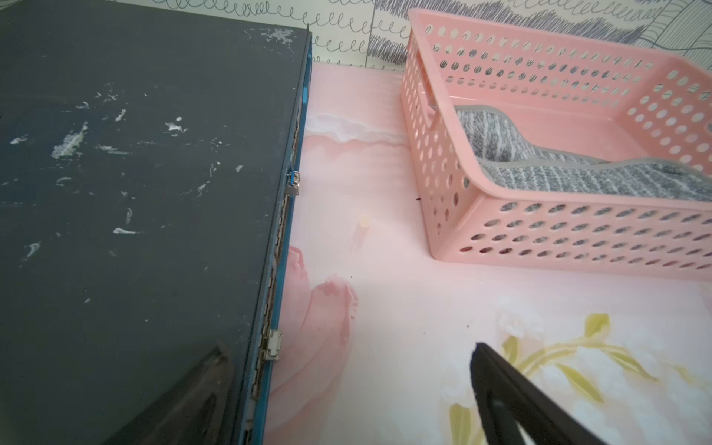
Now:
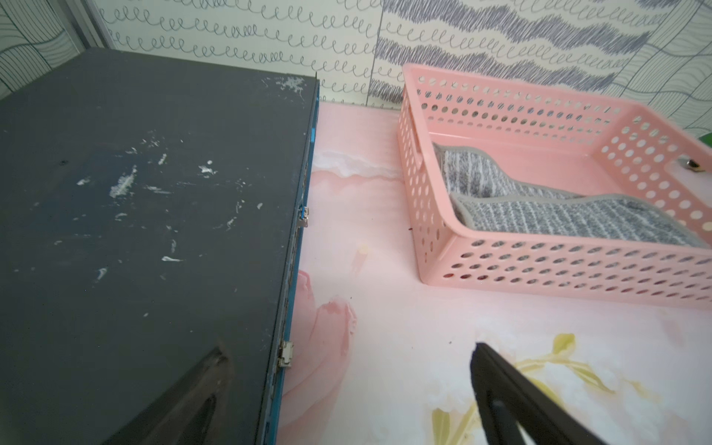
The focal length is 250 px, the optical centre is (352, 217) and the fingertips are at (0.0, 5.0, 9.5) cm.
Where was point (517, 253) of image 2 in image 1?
[553, 219]
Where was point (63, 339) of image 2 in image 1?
out of view
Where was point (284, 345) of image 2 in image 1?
[270, 334]
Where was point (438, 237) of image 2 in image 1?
[456, 203]
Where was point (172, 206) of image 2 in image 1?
[130, 169]
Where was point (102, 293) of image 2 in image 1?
[32, 274]
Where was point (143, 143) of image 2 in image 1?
[98, 97]
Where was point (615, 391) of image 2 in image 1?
[657, 378]
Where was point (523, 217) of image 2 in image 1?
[547, 183]
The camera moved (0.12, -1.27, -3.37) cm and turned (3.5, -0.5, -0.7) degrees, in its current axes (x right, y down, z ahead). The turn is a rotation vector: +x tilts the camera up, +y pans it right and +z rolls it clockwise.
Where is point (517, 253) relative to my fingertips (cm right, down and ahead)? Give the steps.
Match in image 1: (553, 219)
Lens distortion: small
Corrected for the turn = (553, 219) rotated by (-3.5, 0.5, 0.7) degrees = (557, 237)
Parallax in x = 557 - 517 = 40 px
Pixels from centre = 557 - 352 = 205 px
Depth = (focal length × move right - pixels from centre × move ahead) / parallax = (250 × 0.12 - 205 × (-3.37)) / 40 = (30 - (-690.85)) / 40 = 720.85 / 40 = 18.0 cm
Right of the camera ≈ 11.9 cm
Down from the camera ≈ 2.4 cm
Offset = (right, down, depth) - fingertips = (11.9, 2.4, 18.0) - (0.0, 5.0, 9.5) = (11.9, -2.6, 8.5) cm
Is that point where the fingertips would close? no
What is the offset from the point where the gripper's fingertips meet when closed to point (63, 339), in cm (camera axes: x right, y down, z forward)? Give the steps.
Match in image 1: out of view, so can't triangulate
Estimated depth ≈ 13.3 cm
Right of the camera ≈ -15.5 cm
Down from the camera ≈ 6.1 cm
Offset = (right, down, depth) - fingertips = (-15.5, 6.1, 13.3) - (0.0, 5.0, 9.5) = (-15.5, 1.1, 3.8) cm
Is that point where the fingertips would close? no
